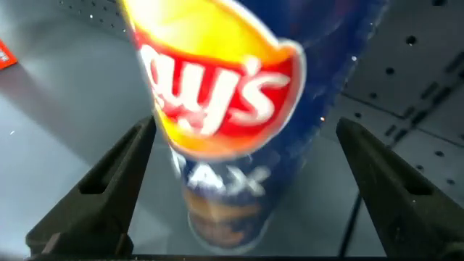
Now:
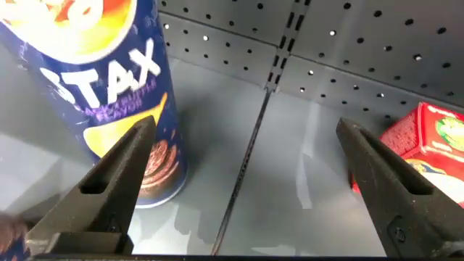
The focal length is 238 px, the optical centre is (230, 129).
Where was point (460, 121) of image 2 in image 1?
out of view
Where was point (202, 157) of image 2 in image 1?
[286, 235]
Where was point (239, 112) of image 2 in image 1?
[334, 184]
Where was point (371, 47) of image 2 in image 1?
out of view
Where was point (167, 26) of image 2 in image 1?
hidden
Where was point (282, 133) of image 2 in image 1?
hidden
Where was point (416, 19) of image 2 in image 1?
out of view
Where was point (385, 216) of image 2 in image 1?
on the gripper
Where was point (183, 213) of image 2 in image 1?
out of view
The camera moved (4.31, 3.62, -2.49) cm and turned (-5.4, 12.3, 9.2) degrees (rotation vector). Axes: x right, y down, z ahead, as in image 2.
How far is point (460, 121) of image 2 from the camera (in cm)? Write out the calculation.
In image 1: out of view, so can't triangulate
Estimated depth ≈ 16.1 cm
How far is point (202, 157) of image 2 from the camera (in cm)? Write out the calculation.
In image 1: (286, 235)
Lens distortion: small
With the camera's turn undone = (286, 235) rotated by (5.4, -12.3, -9.2) degrees = (246, 201)
Shift in x = 246 - 202 = 44 px
Pixels from centre = 246 - 230 = 16 px
Depth = (focal length · move right - pixels from centre · move ahead) / shift = (238 · 4.31 - 16 · (-2.49)) / 44 = (1025.78 - (-39.84)) / 44 = 1065.62 / 44 = 24.2 cm
